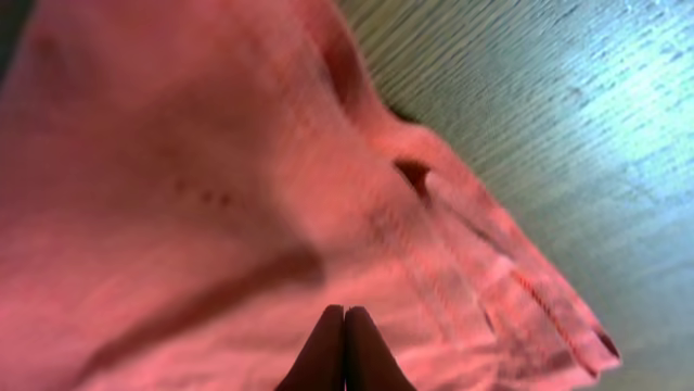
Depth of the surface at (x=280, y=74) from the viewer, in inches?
3.6 inches, roughly.
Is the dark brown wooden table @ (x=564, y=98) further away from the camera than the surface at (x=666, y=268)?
No.
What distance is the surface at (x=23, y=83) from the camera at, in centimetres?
Roughly 9.5 centimetres from the viewpoint.
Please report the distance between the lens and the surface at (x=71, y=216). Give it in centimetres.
The surface at (x=71, y=216) sits about 12.1 centimetres away.
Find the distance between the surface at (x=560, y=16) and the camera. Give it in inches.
I'd say 3.2 inches.
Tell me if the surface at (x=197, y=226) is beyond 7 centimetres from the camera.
Yes.
